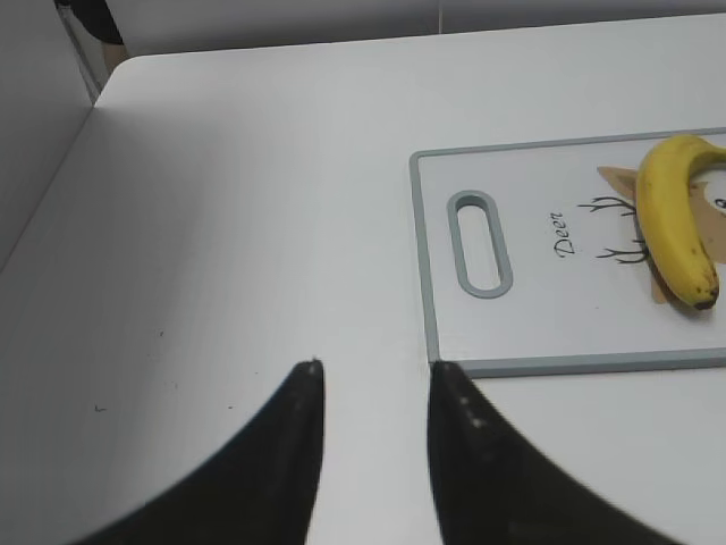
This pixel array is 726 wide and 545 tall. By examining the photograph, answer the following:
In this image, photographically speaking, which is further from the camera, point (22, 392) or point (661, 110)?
point (661, 110)

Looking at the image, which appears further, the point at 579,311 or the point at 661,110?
the point at 661,110

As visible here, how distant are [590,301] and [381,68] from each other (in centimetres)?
35.0

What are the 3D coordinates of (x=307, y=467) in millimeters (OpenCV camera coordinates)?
(-10, 37, 98)

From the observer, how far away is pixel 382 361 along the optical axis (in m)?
0.383

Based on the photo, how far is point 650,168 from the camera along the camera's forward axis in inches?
16.99

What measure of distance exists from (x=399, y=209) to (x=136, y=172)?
0.840ft

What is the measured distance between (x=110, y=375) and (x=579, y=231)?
36.3 cm

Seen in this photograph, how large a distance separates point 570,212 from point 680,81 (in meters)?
0.225

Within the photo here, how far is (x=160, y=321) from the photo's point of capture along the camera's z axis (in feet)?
1.371

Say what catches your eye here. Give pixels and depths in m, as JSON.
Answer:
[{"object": "slot handle", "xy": [479, 241], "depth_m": 0.442}, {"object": "board", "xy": [522, 341], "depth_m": 0.380}]

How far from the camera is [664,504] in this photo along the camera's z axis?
0.313 meters

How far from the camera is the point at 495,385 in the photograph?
367 millimetres

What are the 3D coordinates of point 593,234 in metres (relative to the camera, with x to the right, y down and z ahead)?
(0.176, -0.015, 0.434)

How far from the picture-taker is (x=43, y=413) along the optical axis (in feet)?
1.238

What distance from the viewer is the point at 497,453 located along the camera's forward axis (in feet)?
0.269

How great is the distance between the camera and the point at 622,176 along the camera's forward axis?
1.549 ft

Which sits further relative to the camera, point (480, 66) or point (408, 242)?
point (480, 66)
